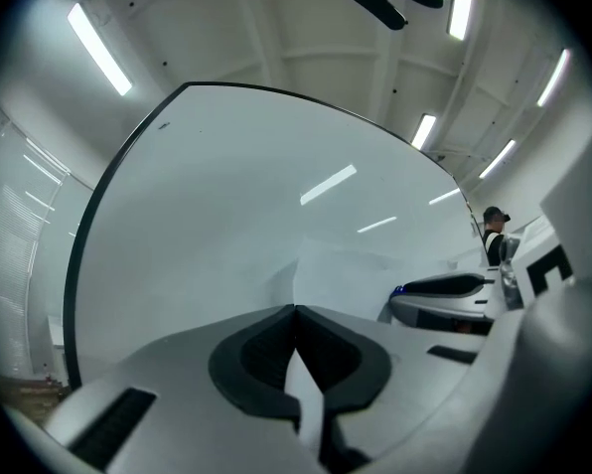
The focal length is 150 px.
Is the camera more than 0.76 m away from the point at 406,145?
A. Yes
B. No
B.
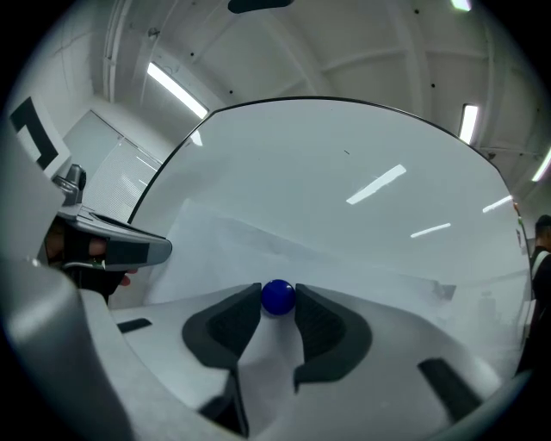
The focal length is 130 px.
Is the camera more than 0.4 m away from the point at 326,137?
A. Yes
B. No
B.
